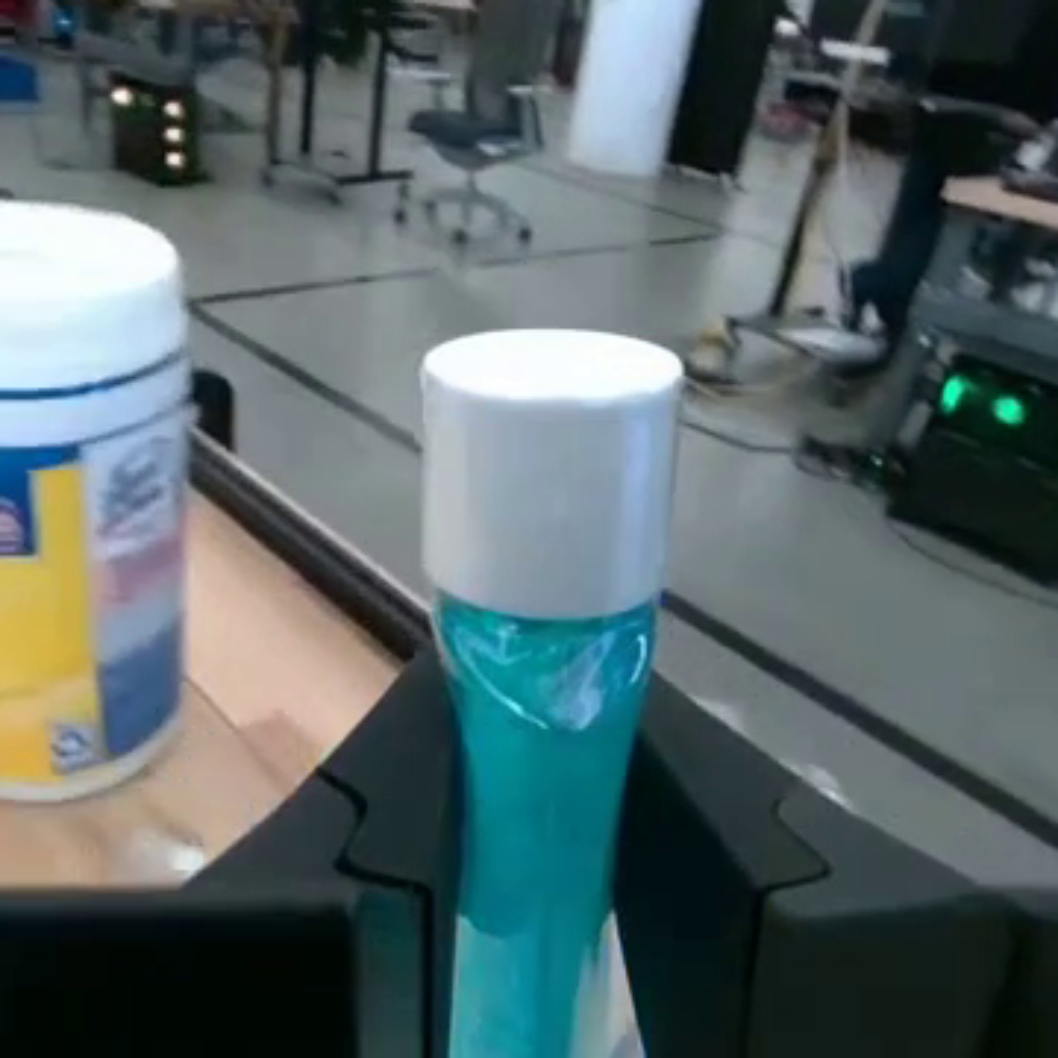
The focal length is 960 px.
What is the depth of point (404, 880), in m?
0.060
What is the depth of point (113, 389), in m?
0.308
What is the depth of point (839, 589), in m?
2.362
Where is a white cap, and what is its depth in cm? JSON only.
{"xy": [551, 401], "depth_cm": 7.7}
